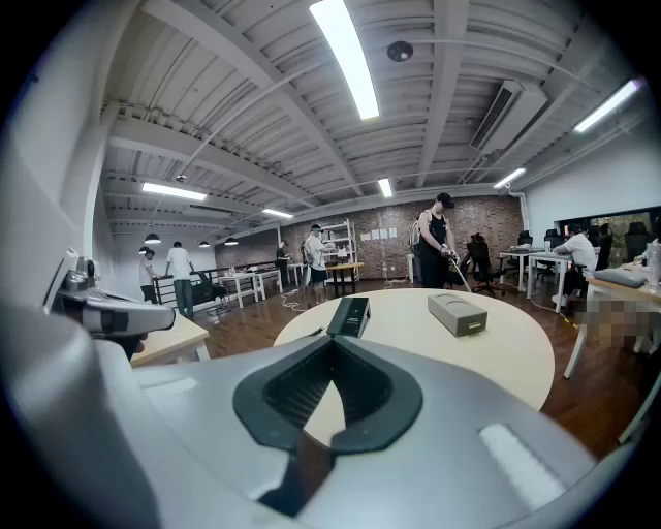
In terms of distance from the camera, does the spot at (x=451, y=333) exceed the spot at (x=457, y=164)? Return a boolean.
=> false
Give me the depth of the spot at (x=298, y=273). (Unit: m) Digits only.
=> 5.68
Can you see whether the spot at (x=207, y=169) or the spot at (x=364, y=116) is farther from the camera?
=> spot at (x=207, y=169)
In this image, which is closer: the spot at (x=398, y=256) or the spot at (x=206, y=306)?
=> spot at (x=206, y=306)
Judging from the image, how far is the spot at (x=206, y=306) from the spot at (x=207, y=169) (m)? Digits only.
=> 3.23
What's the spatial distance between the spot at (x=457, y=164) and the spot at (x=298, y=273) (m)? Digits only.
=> 5.86
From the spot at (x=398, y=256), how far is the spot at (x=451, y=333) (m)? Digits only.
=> 4.34
